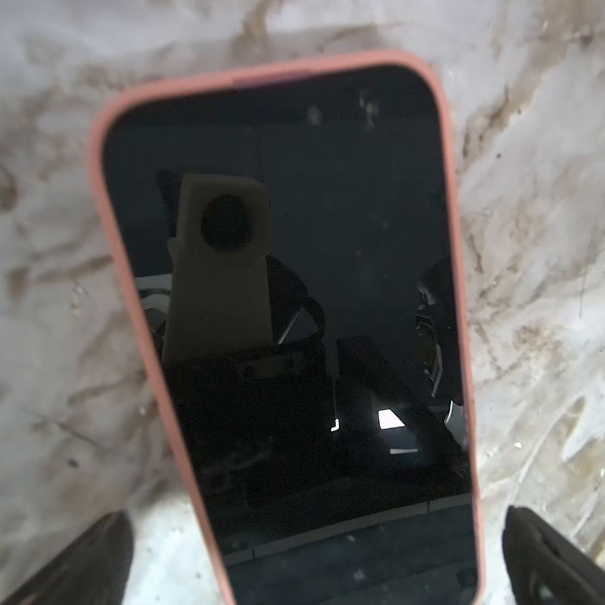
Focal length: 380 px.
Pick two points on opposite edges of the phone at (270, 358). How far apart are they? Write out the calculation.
Physical size ≈ 8.3 cm
Edges: (148, 374), (466, 335)
Size in pixels = √((466 - 148)² + (374 - 335)²) = 320 px
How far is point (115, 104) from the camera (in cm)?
7.8
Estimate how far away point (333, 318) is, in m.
0.095
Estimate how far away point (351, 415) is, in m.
0.102
